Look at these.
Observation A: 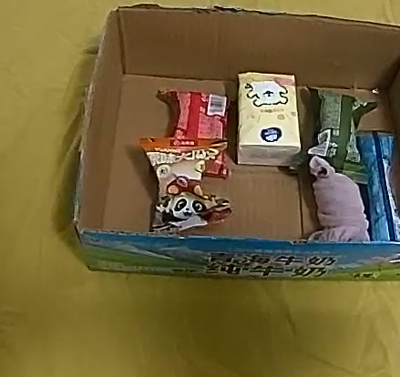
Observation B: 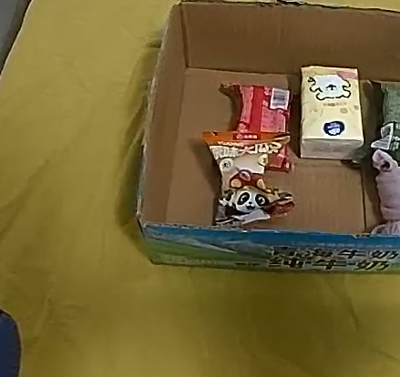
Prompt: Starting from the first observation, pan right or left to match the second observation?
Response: left

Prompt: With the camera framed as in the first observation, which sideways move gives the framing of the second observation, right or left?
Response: left

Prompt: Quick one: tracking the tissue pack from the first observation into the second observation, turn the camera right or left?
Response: right

